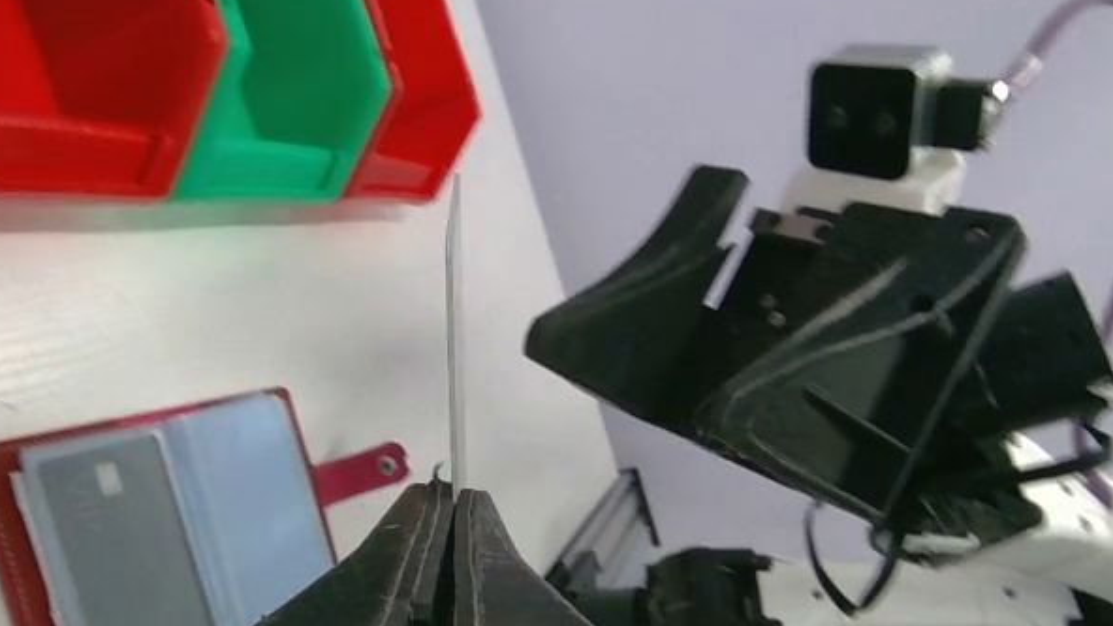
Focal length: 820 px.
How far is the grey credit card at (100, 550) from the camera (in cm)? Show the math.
Real size ~ 5.3 cm
Opposite edges: (43, 566), (185, 528)
Apparent size = sqrt((185 - 43)**2 + (566 - 528)**2) = 147 px
Distance = focal length * real size / apparent size = 820 * 5.3 / 147 = 29.6 cm
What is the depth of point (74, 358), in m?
0.29
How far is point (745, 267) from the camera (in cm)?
30.6
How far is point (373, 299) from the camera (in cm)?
48.5
